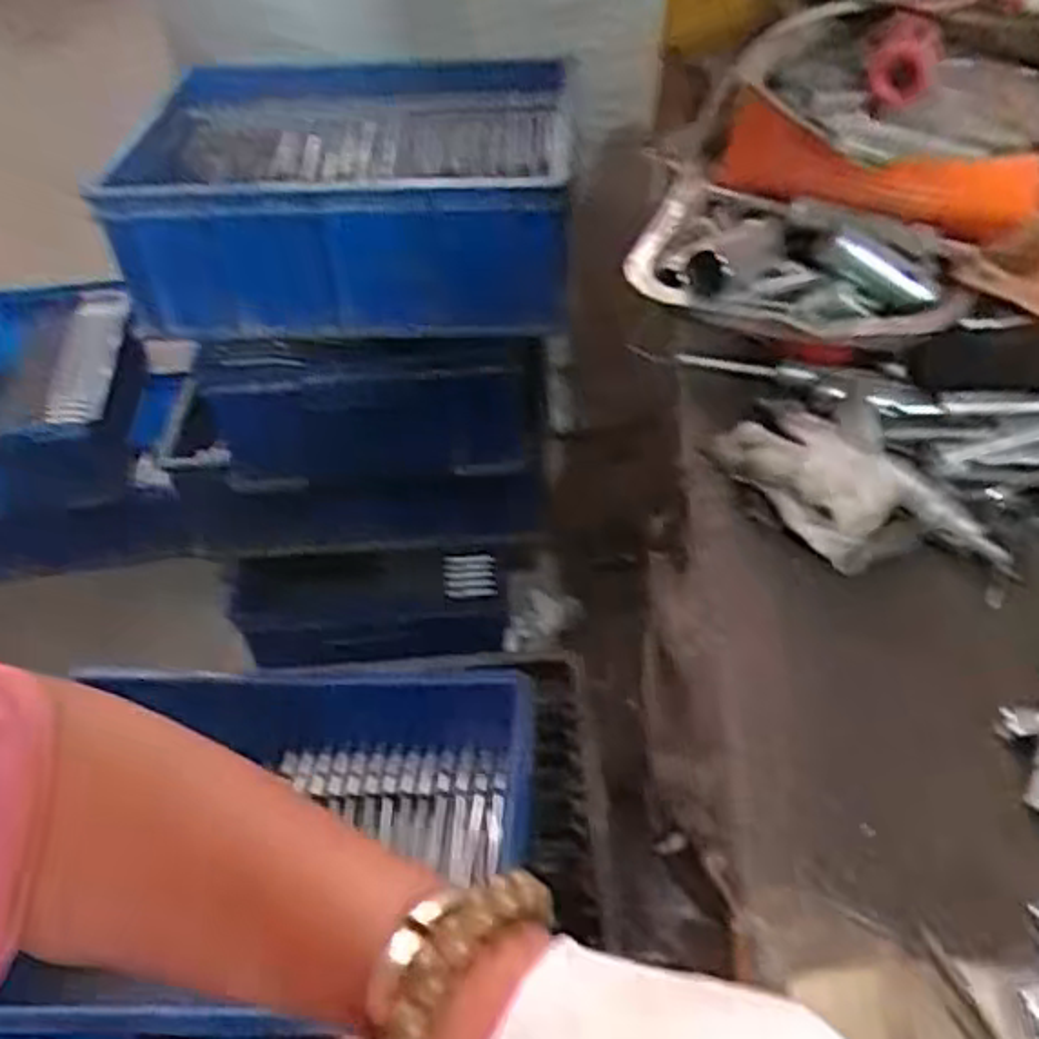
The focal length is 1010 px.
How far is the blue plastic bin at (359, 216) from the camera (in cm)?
95.8
